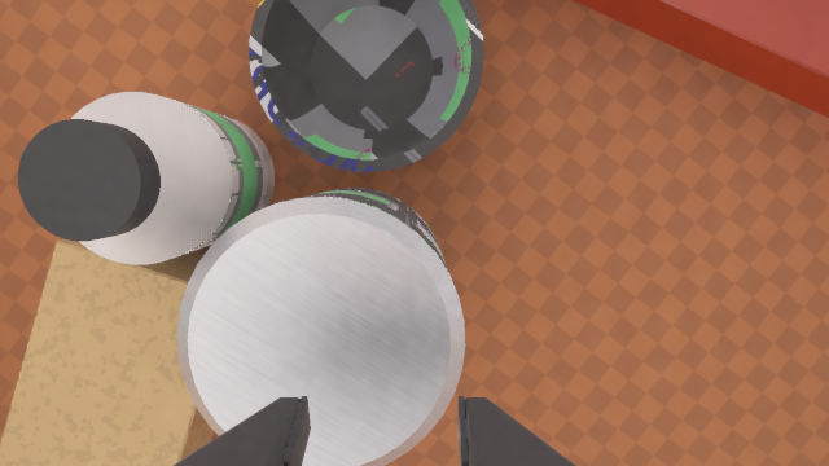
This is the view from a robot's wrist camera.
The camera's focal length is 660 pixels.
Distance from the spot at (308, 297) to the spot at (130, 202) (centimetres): 5.0 cm
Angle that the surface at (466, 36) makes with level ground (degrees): 79 deg
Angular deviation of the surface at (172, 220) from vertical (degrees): 30 deg
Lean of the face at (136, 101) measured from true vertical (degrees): 30 deg
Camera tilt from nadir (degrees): 5 deg
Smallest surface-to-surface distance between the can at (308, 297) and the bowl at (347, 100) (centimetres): 0.7 cm
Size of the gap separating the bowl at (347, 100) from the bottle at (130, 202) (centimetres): 1.2 cm
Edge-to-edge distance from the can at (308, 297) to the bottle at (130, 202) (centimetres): 0.9 cm
